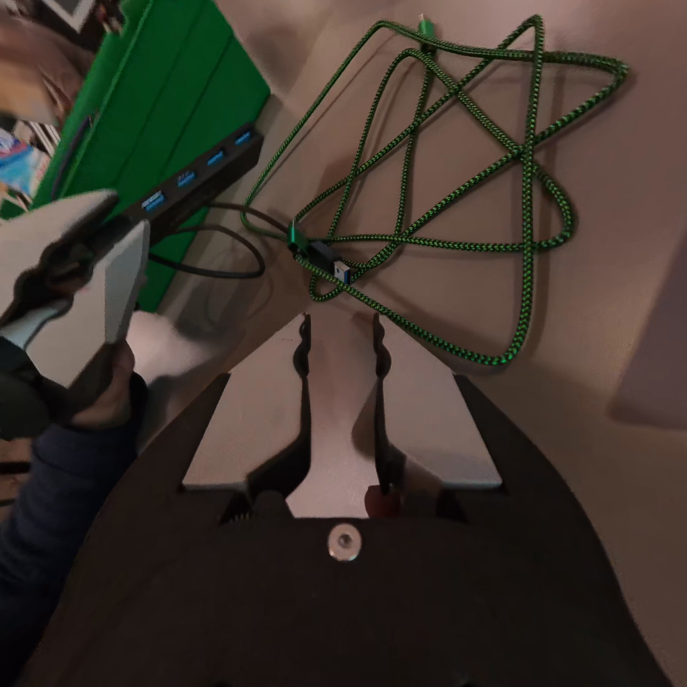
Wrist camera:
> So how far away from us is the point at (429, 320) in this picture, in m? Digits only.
0.142
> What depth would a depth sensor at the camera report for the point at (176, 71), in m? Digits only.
0.235
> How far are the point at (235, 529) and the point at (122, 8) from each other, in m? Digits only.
0.540
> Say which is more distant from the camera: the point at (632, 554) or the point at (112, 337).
point at (112, 337)
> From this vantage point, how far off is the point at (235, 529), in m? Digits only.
0.051
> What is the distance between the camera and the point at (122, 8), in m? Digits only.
0.322
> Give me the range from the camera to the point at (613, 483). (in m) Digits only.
0.094
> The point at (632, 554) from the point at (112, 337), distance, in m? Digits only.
0.226
